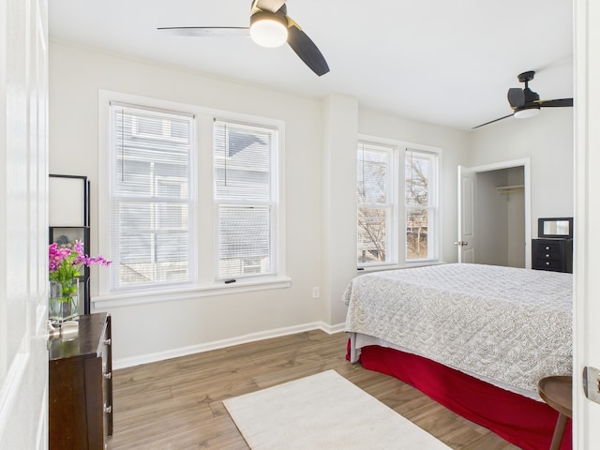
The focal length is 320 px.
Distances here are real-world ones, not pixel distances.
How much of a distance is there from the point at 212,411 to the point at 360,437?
997 mm

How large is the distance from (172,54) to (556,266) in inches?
190

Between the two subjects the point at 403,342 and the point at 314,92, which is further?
the point at 314,92

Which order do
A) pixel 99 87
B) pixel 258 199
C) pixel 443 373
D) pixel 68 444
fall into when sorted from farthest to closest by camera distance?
pixel 258 199 → pixel 99 87 → pixel 443 373 → pixel 68 444

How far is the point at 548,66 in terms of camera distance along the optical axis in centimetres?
308

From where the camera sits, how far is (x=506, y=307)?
1928mm

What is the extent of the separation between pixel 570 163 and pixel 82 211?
539 centimetres

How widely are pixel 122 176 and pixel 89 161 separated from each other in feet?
0.89

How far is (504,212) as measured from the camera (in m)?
5.75

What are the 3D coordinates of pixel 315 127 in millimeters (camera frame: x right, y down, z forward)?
(189, -1195, 3914)

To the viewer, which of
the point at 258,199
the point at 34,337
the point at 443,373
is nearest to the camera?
the point at 34,337

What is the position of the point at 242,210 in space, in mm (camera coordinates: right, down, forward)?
(-628, -158, 3494)

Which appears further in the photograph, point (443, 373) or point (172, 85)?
point (172, 85)

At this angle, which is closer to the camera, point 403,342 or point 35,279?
point 35,279

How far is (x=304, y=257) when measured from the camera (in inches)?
151

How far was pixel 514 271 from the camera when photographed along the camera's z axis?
313cm

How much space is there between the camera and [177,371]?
2756mm

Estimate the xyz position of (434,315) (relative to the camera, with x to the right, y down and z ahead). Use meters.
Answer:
(0.94, 0.63, 2.24)

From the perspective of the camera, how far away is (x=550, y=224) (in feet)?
13.8

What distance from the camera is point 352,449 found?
5.86 ft

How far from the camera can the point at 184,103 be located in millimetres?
3135

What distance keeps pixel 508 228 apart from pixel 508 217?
203mm

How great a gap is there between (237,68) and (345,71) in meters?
1.08
